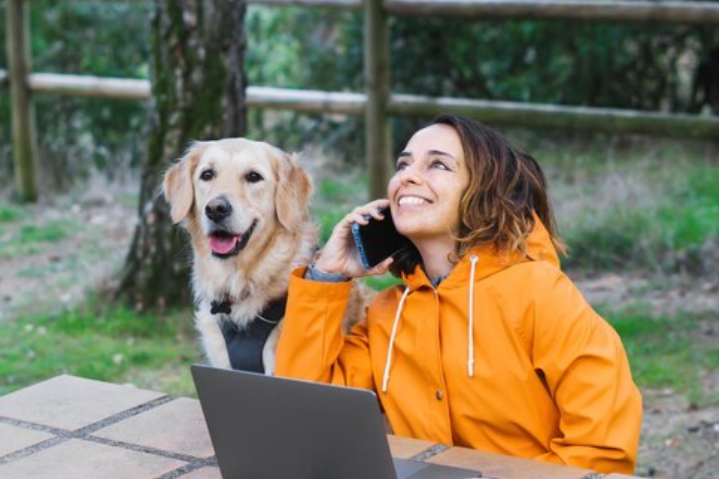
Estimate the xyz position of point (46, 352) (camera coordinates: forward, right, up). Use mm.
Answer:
(10052, -1362, -494)

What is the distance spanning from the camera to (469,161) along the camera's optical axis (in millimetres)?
5175

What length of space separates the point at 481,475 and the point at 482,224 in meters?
1.06

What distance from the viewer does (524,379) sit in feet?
15.9

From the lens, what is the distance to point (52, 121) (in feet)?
56.1

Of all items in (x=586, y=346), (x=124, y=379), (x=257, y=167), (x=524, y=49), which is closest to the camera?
(x=586, y=346)

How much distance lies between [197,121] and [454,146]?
5.41 meters

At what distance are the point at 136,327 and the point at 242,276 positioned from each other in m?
3.84

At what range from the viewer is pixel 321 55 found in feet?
54.0

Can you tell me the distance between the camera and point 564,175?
1419 centimetres

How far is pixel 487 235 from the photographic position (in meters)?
5.02

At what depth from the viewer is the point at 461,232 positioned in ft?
17.0

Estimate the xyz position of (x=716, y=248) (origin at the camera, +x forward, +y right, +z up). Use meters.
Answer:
(11.51, 1.78, -0.04)

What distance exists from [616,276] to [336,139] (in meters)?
4.42

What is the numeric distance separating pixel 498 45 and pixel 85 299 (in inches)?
218

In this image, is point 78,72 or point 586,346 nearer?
point 586,346

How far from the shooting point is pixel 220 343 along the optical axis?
6.66 meters

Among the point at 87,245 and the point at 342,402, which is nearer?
the point at 342,402

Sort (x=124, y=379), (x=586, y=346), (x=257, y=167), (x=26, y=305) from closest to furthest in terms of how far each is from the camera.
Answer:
(x=586, y=346) → (x=257, y=167) → (x=124, y=379) → (x=26, y=305)

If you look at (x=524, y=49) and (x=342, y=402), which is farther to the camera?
(x=524, y=49)

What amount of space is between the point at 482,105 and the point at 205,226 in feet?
18.9

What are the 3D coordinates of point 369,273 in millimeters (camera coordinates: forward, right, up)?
(5365, 23, -80)

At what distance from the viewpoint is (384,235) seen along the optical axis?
540 centimetres
